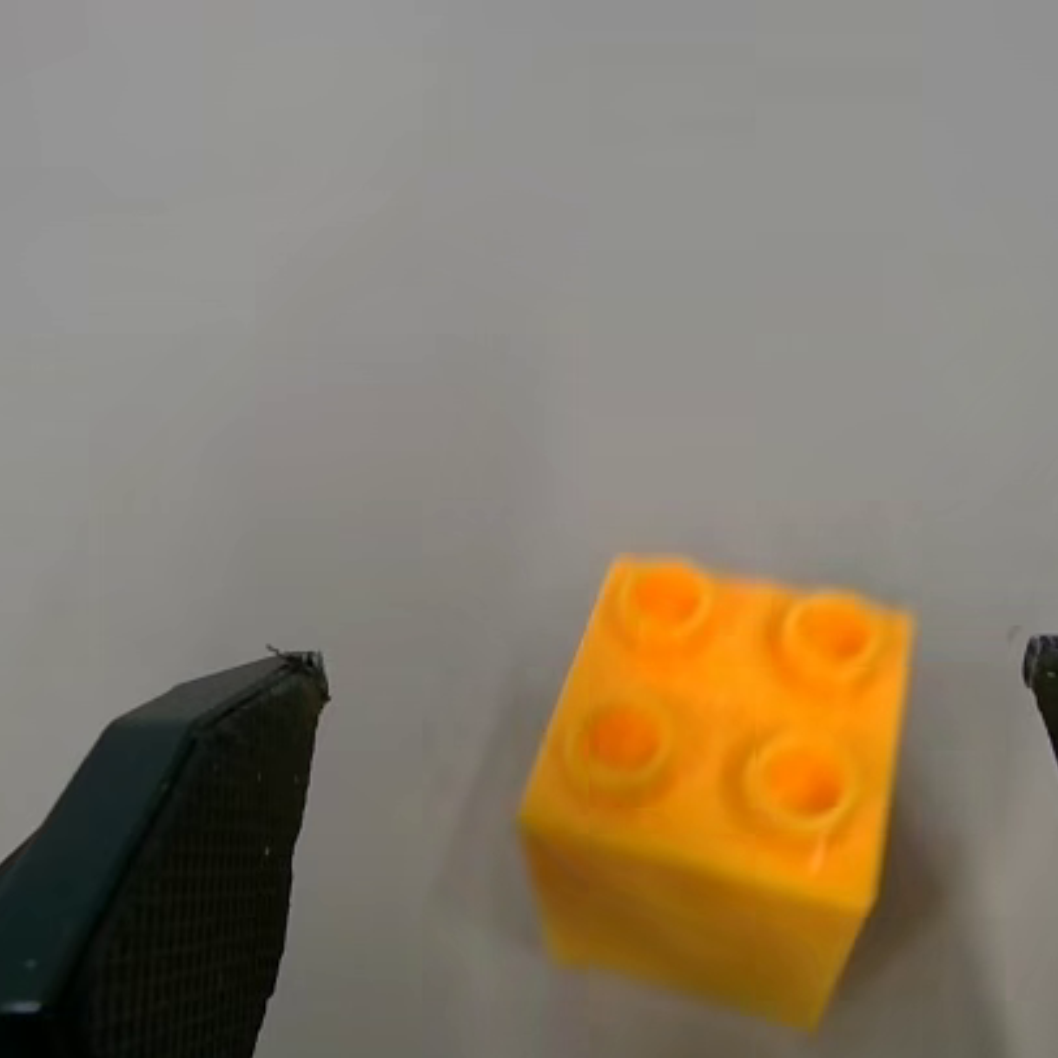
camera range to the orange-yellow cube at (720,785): 4.1 in
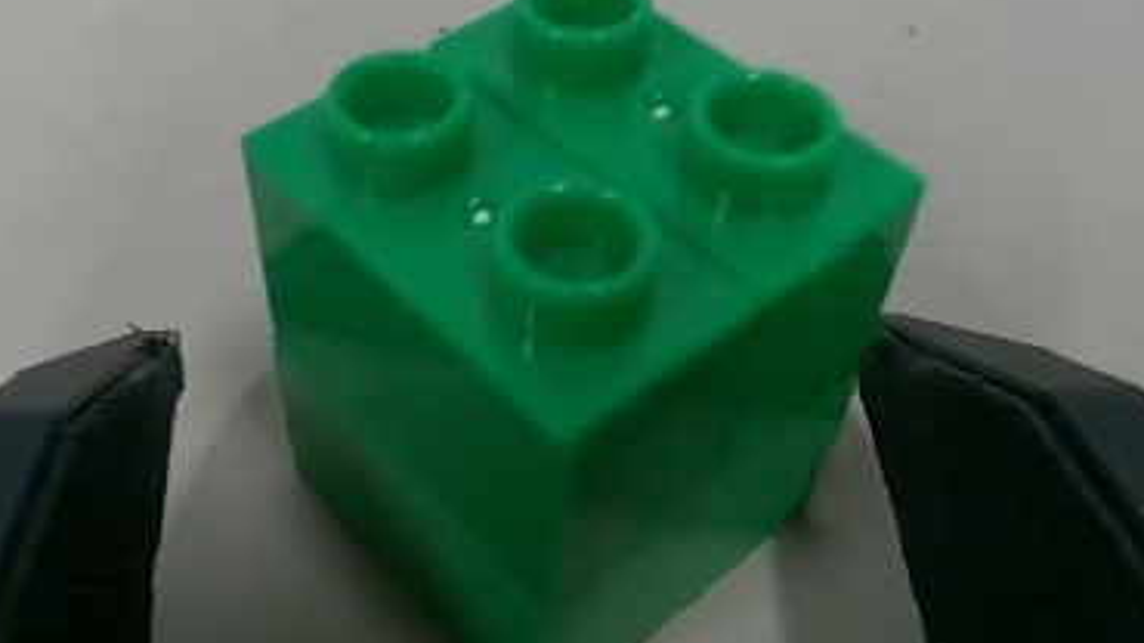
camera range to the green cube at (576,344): 2.8 in
